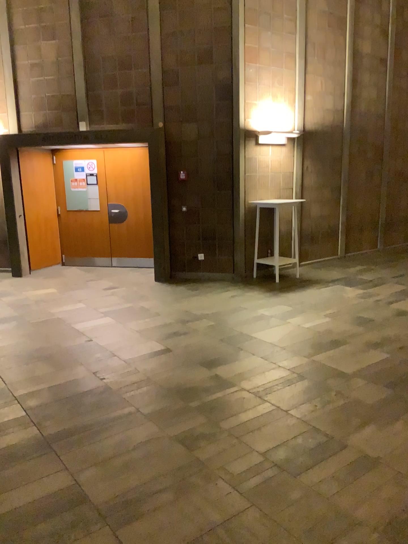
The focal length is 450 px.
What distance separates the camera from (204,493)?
2230 millimetres

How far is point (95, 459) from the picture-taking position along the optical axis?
2.50 metres

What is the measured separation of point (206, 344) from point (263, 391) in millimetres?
1067

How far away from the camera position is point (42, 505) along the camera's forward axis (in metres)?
2.16

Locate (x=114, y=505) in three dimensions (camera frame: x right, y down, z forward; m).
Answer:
(-0.42, 1.14, 2.15)

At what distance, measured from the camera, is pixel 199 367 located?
12.2ft

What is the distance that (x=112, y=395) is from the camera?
3246 millimetres

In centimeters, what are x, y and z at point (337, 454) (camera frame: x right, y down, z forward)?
(74, 104, 250)

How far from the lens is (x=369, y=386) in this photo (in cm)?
330

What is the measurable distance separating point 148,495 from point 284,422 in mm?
1003

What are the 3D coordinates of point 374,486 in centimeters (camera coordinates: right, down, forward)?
(85, 109, 224)

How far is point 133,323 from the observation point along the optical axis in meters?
4.87

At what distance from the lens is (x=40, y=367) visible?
3.73 meters

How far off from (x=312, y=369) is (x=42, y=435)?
205cm

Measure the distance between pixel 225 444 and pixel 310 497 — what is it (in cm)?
59

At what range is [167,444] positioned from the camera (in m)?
2.63
